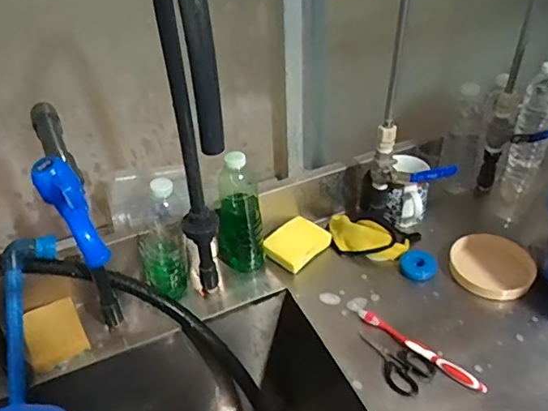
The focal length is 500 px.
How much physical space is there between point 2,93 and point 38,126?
264 millimetres

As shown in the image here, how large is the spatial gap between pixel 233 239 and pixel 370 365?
273mm

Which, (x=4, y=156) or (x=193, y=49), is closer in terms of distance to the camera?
(x=193, y=49)

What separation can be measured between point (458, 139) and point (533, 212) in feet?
0.714

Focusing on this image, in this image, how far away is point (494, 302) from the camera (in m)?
0.738

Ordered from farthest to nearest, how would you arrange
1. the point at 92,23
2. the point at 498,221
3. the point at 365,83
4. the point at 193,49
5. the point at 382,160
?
1. the point at 365,83
2. the point at 498,221
3. the point at 382,160
4. the point at 92,23
5. the point at 193,49

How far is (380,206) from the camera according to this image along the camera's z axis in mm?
859

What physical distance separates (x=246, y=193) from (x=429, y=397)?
375mm

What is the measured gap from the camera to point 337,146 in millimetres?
990

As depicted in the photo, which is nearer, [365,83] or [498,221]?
[498,221]

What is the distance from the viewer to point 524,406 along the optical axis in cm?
62.6

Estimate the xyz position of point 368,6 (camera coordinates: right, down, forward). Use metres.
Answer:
(0.199, -0.421, 1.047)

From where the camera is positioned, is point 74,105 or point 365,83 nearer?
point 74,105

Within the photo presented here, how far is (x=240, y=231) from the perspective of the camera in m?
0.764

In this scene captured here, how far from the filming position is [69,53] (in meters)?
0.707

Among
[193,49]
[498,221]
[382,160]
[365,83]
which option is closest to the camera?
[193,49]

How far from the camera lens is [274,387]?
0.982 meters

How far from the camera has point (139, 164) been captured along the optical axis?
2.766 feet

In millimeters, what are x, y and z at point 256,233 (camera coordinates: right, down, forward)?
(-27, 44, 780)

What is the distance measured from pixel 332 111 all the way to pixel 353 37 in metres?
0.321

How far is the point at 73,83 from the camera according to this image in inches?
28.87

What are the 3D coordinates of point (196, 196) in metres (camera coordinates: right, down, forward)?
(-0.104, -0.012, 0.665)

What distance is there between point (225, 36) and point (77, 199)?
1.713ft
